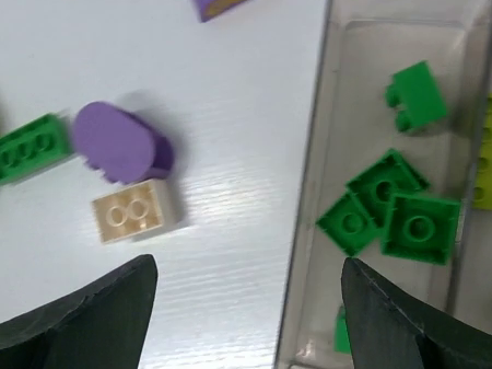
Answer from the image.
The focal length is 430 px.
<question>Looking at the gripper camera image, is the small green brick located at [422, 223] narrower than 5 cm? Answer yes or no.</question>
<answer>yes</answer>
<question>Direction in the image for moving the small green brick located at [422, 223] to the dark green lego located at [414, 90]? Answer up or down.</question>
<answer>up</answer>
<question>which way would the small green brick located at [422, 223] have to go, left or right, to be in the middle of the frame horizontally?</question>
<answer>left</answer>
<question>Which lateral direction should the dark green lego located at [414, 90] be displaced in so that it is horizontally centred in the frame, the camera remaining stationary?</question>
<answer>left</answer>
